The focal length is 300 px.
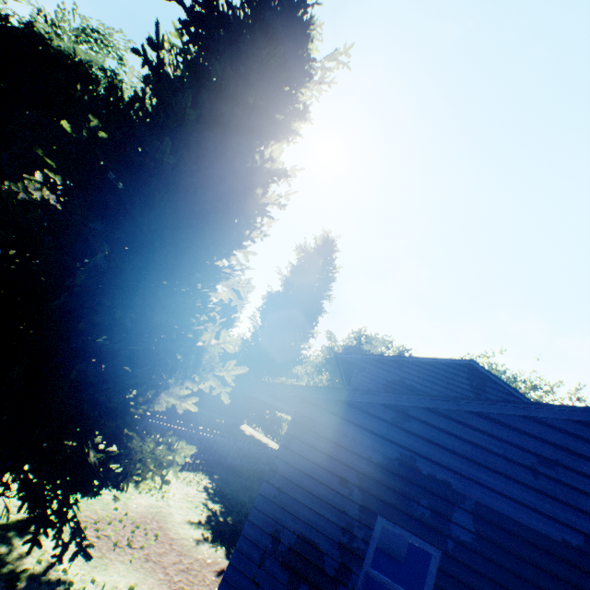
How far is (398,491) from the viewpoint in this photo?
5.22m

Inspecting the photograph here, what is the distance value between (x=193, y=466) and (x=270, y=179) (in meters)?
13.6

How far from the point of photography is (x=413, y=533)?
494cm

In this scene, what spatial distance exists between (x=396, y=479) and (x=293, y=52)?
1118 centimetres

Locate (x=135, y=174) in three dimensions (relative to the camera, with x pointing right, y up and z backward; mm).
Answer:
(-3230, 2444, -5992)

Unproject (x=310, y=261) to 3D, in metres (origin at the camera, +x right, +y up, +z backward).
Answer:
(1.81, 4.01, -35.16)

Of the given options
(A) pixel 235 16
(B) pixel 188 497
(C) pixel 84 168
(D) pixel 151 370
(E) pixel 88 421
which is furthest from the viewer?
(B) pixel 188 497

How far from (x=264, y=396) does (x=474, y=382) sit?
12.2 meters

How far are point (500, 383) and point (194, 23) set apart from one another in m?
17.5

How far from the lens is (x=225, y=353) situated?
26.2 m

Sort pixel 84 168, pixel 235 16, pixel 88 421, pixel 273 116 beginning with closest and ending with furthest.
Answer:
pixel 88 421 → pixel 84 168 → pixel 273 116 → pixel 235 16

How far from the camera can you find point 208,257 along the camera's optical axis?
7.95 metres

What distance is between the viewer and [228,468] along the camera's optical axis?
16.6m

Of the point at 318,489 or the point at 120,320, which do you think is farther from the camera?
the point at 120,320

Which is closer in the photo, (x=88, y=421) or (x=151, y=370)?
(x=88, y=421)

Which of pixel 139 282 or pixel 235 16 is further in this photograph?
pixel 235 16

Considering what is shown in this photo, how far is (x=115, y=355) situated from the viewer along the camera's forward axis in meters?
5.97

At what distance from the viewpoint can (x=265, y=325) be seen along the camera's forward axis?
1281 inches

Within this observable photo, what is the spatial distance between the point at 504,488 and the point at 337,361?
12.3 m

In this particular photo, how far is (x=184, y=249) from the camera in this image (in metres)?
5.53

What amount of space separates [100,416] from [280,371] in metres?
28.8

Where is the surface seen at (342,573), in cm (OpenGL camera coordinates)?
(79, -462, -489)

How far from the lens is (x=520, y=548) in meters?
4.61
